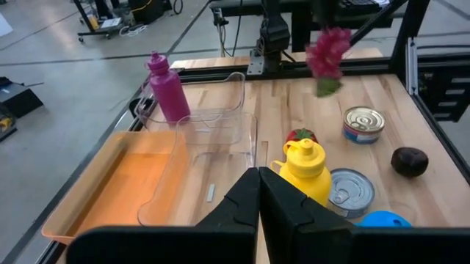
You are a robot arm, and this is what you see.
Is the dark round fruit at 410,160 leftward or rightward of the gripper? Right
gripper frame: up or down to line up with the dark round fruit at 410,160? Down
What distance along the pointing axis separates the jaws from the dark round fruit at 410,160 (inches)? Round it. 11 in
